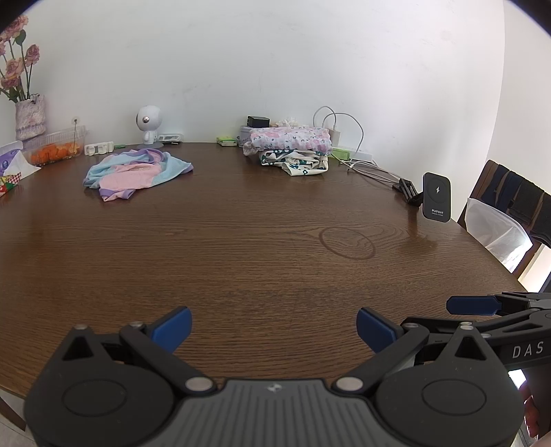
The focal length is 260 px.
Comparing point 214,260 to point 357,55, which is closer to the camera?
point 214,260

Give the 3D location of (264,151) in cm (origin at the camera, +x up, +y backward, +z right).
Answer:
(22.1, -55.0, -2.4)

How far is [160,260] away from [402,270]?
11.05 inches

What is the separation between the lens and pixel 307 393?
0.056 meters

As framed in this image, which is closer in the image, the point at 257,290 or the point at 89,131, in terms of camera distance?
the point at 257,290

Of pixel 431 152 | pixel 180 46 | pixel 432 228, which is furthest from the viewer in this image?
pixel 431 152

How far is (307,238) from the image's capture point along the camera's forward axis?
324mm

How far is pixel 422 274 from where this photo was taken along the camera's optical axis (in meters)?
0.288

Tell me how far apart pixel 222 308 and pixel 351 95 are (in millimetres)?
842

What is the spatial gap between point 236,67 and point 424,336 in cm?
84.1

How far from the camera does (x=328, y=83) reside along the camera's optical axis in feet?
2.324

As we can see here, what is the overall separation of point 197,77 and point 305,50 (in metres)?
0.354

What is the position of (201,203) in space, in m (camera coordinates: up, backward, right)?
(0.067, -0.369, -0.110)

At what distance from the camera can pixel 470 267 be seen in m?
0.321

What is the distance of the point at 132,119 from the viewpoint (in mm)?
670

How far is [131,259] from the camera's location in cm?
24.3

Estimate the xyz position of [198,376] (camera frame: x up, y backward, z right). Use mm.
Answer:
(-36, -63, -21)

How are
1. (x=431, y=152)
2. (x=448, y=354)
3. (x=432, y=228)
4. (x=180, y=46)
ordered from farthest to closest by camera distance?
(x=431, y=152) > (x=180, y=46) > (x=432, y=228) > (x=448, y=354)

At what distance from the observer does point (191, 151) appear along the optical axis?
0.639 meters

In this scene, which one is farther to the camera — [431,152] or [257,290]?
[431,152]

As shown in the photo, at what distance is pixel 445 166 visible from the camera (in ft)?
3.057

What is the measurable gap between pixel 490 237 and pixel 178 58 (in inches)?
44.31
